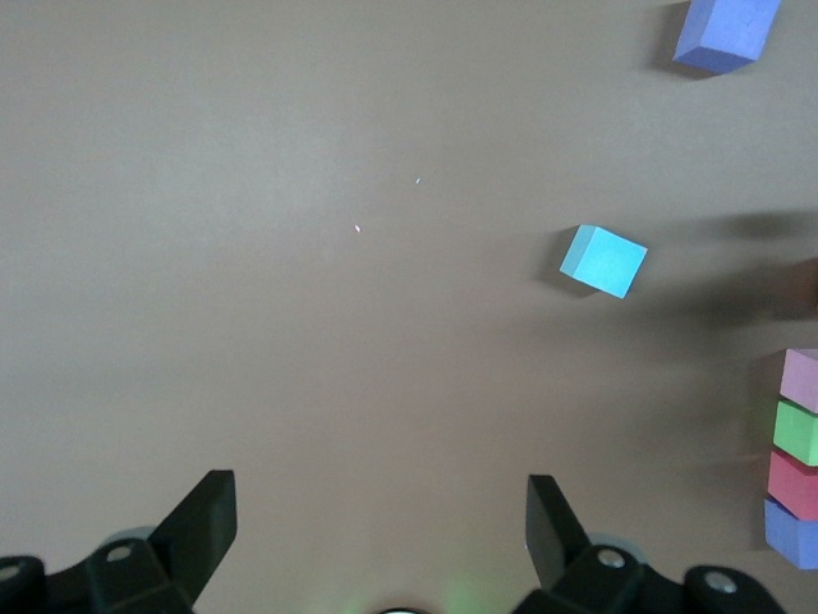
To put the light blue block at [603, 260] at the loose purple block at [726, 32], which way in the frame must it move? Answer with up or down. Format: JSON
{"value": "up"}
If the loose purple block at [726, 32] stays put, which way does the light blue block at [603, 260] go to reach it, right or left? Format: JSON
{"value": "right"}
Is the light blue block at [603, 260] narrow enough for fingers limited to a 20 centimeters opening? Format: JSON
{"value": true}
